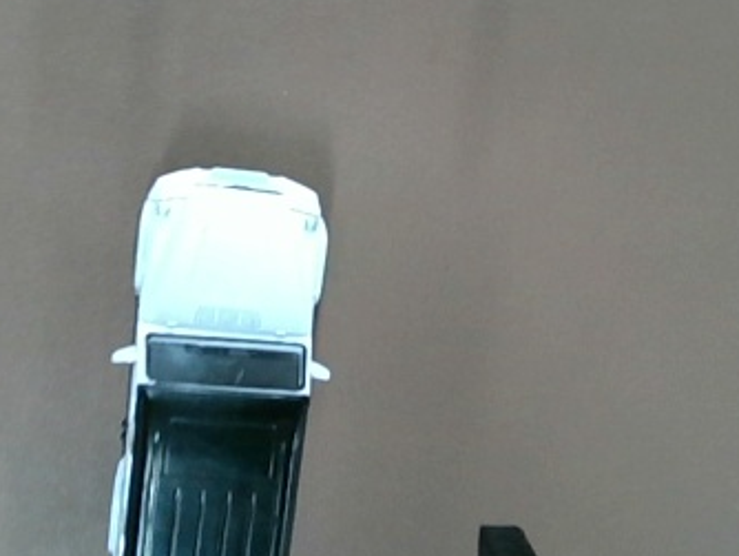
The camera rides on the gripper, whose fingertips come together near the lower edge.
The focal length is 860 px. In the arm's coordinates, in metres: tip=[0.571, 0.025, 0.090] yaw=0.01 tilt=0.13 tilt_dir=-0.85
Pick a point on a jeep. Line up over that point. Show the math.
Jeep: pixel (215, 415)
Where the gripper would land: (224, 429)
Offset right in the image ≈ -0.002 m
Offset up in the image ≈ 0.003 m
Image right, in the arm's axes = (cos(yaw), sin(yaw)) = (cos(0.01), sin(0.01)) = (1.000, 0.010)
Image up, in the arm's axes = (-sin(yaw), cos(yaw)) = (-0.010, 1.000)
Move = offset right * image right + offset up * image up = -0.002 * (1.000, 0.010) + 0.003 * (-0.010, 1.000) = (-0.002, 0.003) m
Target = tip + move = (0.571, 0.025) + (-0.002, 0.003) = (0.569, 0.028) m
Length of the move = sqrt((-0.002)^2 + 0.003^2) = 0.004 m
Lined up already (within 0.02 m)? 0.004 < 0.02, so yes
